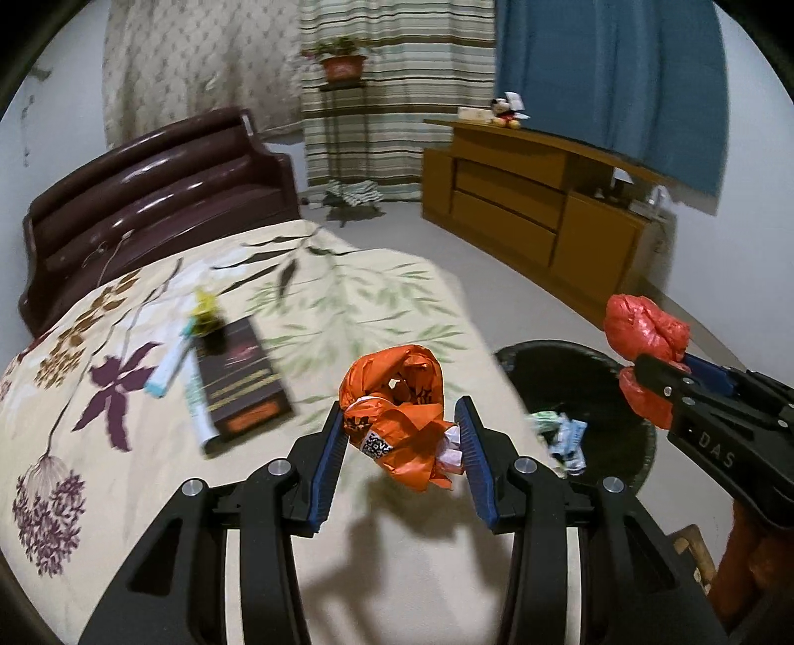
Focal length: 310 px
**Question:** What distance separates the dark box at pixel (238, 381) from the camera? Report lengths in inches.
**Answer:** About 6.7 in.

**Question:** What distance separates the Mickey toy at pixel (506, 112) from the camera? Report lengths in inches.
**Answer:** About 46.2 in.

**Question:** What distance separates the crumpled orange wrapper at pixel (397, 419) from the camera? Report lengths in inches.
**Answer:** About 3.9 in.

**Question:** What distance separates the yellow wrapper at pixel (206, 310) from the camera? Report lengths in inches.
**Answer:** About 7.3 in.

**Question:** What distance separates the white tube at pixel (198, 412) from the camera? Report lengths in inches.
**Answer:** About 6.4 in.

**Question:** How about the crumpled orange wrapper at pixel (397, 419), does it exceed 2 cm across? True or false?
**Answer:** True.

